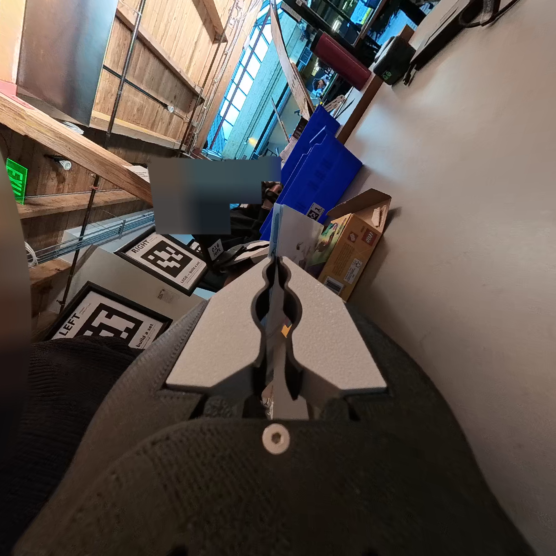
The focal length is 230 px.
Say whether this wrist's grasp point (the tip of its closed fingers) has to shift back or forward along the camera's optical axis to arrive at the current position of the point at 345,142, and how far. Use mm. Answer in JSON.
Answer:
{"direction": "forward", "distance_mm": 604}

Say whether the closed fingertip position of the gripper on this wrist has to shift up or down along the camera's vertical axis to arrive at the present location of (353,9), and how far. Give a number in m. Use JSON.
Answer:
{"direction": "up", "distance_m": 4.726}

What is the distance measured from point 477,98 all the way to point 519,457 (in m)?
0.31

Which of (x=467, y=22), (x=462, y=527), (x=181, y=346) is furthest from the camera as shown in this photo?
(x=467, y=22)

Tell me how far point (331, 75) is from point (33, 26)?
4.23 metres

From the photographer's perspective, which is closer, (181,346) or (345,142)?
(181,346)

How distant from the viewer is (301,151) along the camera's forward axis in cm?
85.1

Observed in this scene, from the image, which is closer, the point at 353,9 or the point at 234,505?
the point at 234,505

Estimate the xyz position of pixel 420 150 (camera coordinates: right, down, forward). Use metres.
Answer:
(0.175, -0.156, 0.286)

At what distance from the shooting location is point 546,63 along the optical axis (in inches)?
7.02

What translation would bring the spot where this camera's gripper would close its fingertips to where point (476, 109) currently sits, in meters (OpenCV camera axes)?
(0.193, -0.150, 0.075)

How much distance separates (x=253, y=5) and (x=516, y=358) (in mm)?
7267

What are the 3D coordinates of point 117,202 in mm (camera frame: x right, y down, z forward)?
(-2952, -1382, 4289)

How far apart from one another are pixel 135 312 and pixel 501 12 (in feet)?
3.45

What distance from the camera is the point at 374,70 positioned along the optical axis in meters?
0.55

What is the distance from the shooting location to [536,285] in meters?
0.12

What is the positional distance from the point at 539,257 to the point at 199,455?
0.17 m

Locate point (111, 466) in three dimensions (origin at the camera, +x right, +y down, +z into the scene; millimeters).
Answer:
(-34, 38, 47)

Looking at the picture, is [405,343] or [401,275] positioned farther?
[401,275]

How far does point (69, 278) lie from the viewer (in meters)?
3.95

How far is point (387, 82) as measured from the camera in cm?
55.5

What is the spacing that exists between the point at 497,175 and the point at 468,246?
0.06m

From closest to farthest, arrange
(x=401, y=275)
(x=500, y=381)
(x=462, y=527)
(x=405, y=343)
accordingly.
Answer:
(x=462, y=527) < (x=500, y=381) < (x=405, y=343) < (x=401, y=275)

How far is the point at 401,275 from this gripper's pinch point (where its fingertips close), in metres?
0.12

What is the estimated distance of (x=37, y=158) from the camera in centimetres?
282.5

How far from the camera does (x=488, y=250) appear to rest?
14.7cm

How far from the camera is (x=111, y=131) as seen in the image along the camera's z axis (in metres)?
3.26
